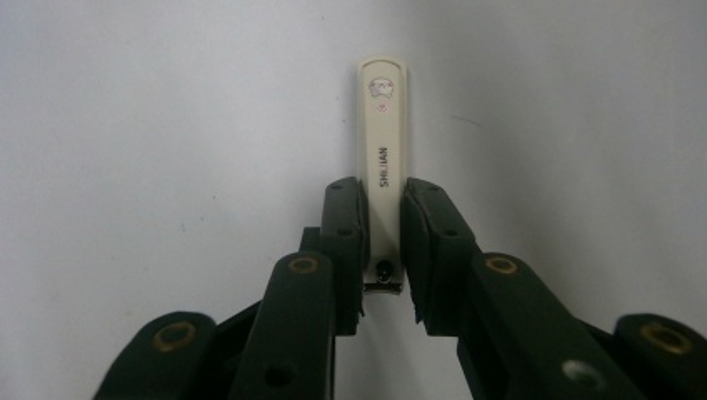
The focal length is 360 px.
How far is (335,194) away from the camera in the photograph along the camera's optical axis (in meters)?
0.09

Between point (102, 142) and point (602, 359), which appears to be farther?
point (102, 142)

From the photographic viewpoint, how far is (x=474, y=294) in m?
0.07

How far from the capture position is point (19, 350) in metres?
0.11

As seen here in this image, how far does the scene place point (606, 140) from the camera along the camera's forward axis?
0.12 metres

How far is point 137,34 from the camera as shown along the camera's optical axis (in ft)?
0.39

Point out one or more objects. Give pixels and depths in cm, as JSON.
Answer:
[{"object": "cream nail clipper", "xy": [384, 125], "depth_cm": 9.4}]

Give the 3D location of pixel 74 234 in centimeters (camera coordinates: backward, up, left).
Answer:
(-11.1, -1.1, 8.6)

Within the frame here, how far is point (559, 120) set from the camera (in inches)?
4.59

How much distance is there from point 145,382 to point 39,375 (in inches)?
3.64

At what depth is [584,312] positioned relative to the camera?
11.1 cm

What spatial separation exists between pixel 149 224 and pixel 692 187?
0.563ft

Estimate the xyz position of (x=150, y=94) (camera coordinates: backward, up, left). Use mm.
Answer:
(-116, 34, 65)

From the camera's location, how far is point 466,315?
72mm

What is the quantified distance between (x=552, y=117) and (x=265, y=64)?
0.310 feet

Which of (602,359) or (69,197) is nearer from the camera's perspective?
(602,359)

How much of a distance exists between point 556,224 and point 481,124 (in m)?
0.04

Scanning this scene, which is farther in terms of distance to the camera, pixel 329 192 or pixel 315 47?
pixel 315 47
